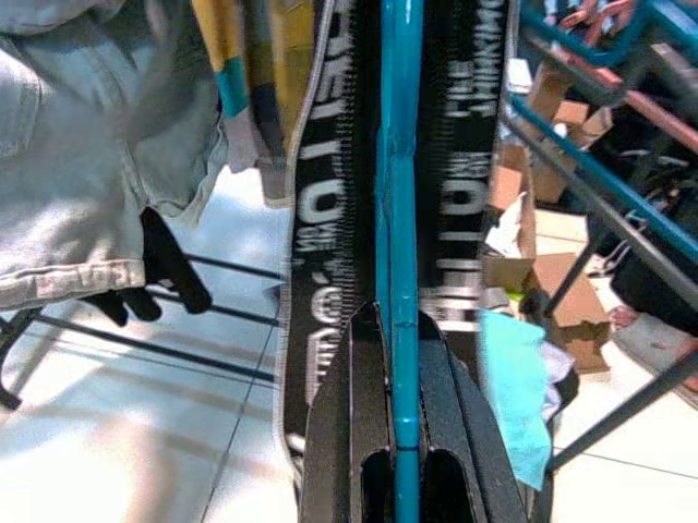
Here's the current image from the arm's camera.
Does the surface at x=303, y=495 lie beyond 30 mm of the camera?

yep

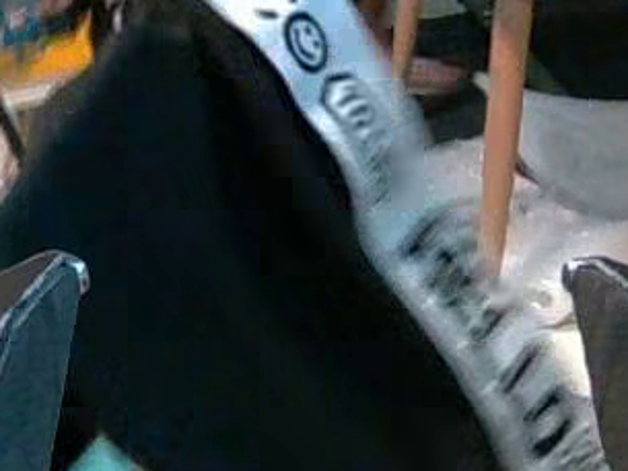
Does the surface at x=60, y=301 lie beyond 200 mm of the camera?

nope

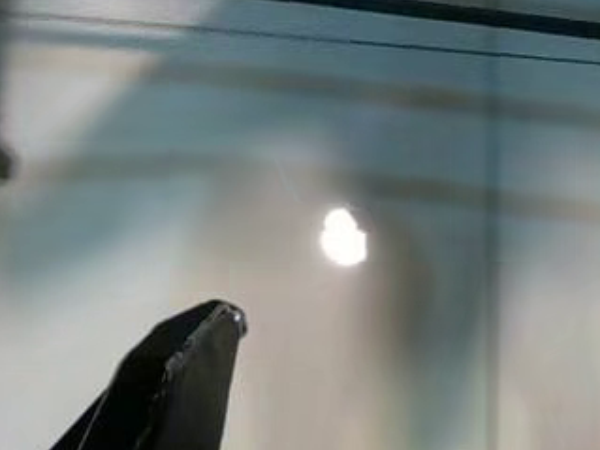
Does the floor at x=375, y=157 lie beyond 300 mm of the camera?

yep

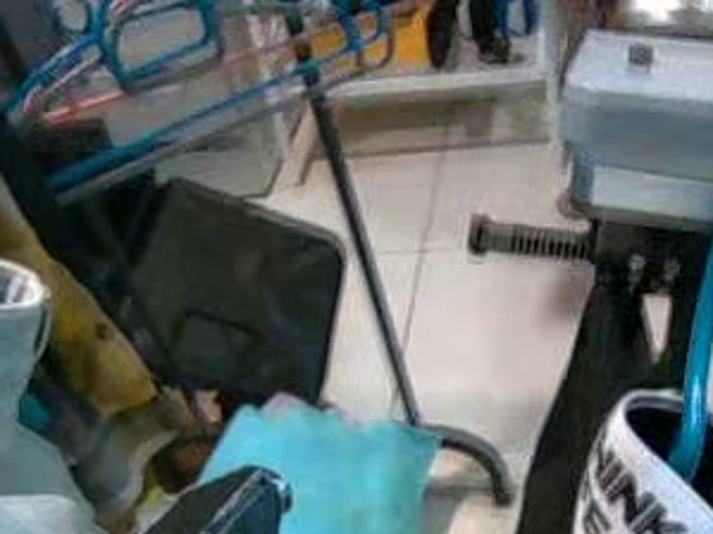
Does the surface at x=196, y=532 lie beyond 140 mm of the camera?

nope

